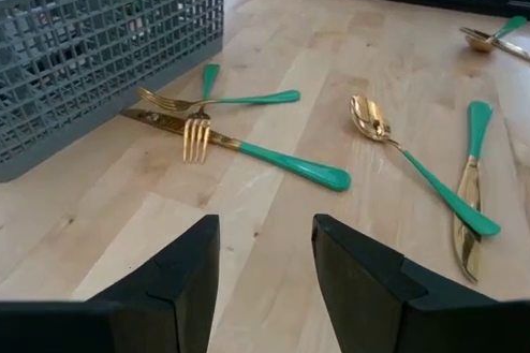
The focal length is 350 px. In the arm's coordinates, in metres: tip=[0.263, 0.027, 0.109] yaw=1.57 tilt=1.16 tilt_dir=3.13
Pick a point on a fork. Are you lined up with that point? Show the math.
Fork: pixel (175, 105)
Going straight down, the gripper lands: below the picture
Offset right in the picture ~ -0.068 m
Offset up in the picture ~ 0.226 m
Picture right, in the arm's axes = (cos(yaw), sin(yaw)) = (cos(1.57), sin(1.57)) = (0.001, 1.000)
Picture up, in the arm's axes = (-sin(yaw), cos(yaw)) = (-1.000, 0.001)
Move = offset right * picture right + offset up * picture up = -0.068 * (0.001, 1.000) + 0.226 * (-1.000, 0.001) = (-0.226, -0.068) m
Goal = tip + move = (0.263, 0.027) + (-0.226, -0.068) = (0.037, -0.041) m
Length of the move = sqrt((-0.226)**2 + (-0.068)**2) = 0.236 m
Lined up (within 0.02 m)? 0.236 >= 0.02, so no
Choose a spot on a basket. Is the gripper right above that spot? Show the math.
Basket: pixel (27, 52)
Going straight down, the gripper lands: below the picture
Offset right in the picture ~ -0.166 m
Offset up in the picture ~ 0.180 m
Picture right, in the arm's axes = (cos(yaw), sin(yaw)) = (cos(1.57), sin(1.57)) = (0.001, 1.000)
Picture up, in the arm's axes = (-sin(yaw), cos(yaw)) = (-1.000, 0.001)
Move = offset right * picture right + offset up * picture up = -0.166 * (0.001, 1.000) + 0.180 * (-1.000, 0.001) = (-0.180, -0.166) m
Goal = tip + move = (0.263, 0.027) + (-0.180, -0.166) = (0.083, -0.139) m
Length of the move = sqrt((-0.180)**2 + (-0.166)**2) = 0.245 m
Lined up (within 0.02 m)? 0.245 >= 0.02, so no
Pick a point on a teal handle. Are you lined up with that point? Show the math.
Teal handle: pixel (330, 176)
Going straight down, the gripper lands: below the picture
Offset right in the picture ~ 0.069 m
Offset up in the picture ~ 0.138 m
Picture right, in the arm's axes = (cos(yaw), sin(yaw)) = (cos(1.57), sin(1.57)) = (0.001, 1.000)
Picture up, in the arm's axes = (-sin(yaw), cos(yaw)) = (-1.000, 0.001)
Move = offset right * picture right + offset up * picture up = 0.069 * (0.001, 1.000) + 0.138 * (-1.000, 0.001) = (-0.138, 0.069) m
Goal = tip + move = (0.263, 0.027) + (-0.138, 0.069) = (0.125, 0.096) m
Length of the move = sqrt((-0.138)**2 + 0.069**2) = 0.154 m
Lined up (within 0.02 m)? 0.154 >= 0.02, so no
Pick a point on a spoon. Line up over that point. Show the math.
Spoon: pixel (370, 121)
Going straight down, the gripper lands: below the picture
Offset right in the picture ~ 0.118 m
Offset up in the picture ~ 0.205 m
Picture right, in the arm's axes = (cos(yaw), sin(yaw)) = (cos(1.57), sin(1.57)) = (0.001, 1.000)
Picture up, in the arm's axes = (-sin(yaw), cos(yaw)) = (-1.000, 0.001)
Move = offset right * picture right + offset up * picture up = 0.118 * (0.001, 1.000) + 0.205 * (-1.000, 0.001) = (-0.205, 0.118) m
Goal = tip + move = (0.263, 0.027) + (-0.205, 0.118) = (0.058, 0.145) m
Length of the move = sqrt((-0.205)**2 + 0.118**2) = 0.237 m
Lined up to begin with (within 0.02 m)? 0.237 >= 0.02, so no
